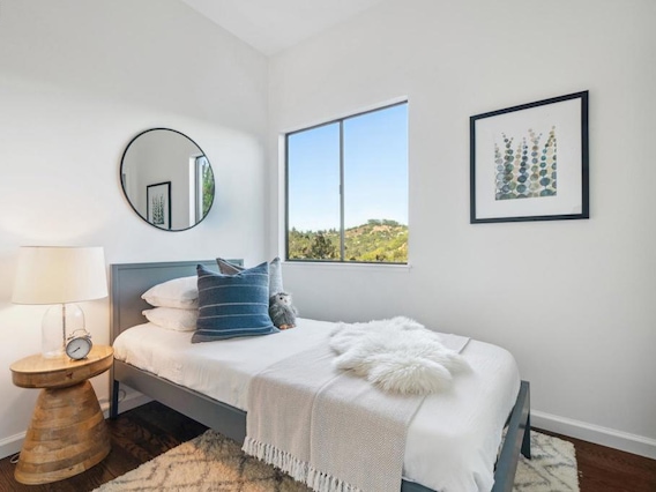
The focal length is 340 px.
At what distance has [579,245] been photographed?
2.14 m

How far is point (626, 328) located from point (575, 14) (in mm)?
1903

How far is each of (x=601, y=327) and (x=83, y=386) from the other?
9.86ft

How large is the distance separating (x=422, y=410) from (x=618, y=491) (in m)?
1.29

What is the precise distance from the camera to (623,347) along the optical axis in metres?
2.04

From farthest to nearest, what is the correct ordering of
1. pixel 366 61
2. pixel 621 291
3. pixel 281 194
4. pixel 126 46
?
pixel 281 194 → pixel 366 61 → pixel 126 46 → pixel 621 291

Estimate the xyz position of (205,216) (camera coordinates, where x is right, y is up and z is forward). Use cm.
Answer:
(-110, 26, 295)

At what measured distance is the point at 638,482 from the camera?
1752 mm

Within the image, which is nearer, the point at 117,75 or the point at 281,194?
the point at 117,75

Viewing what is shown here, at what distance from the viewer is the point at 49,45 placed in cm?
201

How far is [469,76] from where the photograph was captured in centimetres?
247

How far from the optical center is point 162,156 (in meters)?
2.62

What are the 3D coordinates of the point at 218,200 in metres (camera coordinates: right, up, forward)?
(-1.02, 0.42, 3.10)

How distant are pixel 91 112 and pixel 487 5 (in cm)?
282

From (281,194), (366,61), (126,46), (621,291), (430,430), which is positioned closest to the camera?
(430,430)

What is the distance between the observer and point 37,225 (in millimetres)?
1958

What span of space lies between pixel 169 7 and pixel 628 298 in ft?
12.5

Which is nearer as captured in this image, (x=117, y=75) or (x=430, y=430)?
(x=430, y=430)

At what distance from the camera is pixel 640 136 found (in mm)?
1986

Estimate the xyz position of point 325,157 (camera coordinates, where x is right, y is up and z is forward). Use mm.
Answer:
(-36, 893, 3428)

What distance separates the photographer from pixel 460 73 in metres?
2.51

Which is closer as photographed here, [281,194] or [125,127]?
[125,127]

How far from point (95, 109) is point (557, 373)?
3490 millimetres
